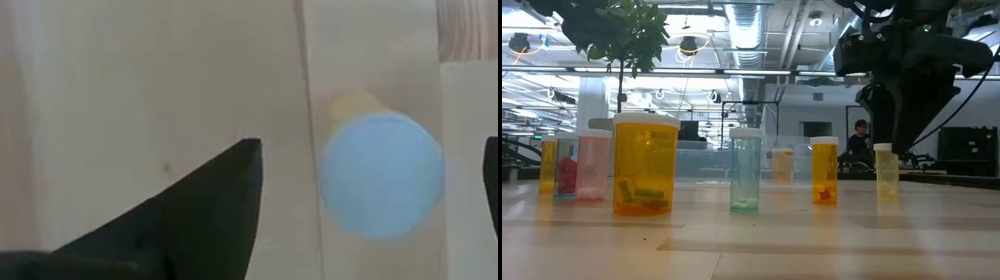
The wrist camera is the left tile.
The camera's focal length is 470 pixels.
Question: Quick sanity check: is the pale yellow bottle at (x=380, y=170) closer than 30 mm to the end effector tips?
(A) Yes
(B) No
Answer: A

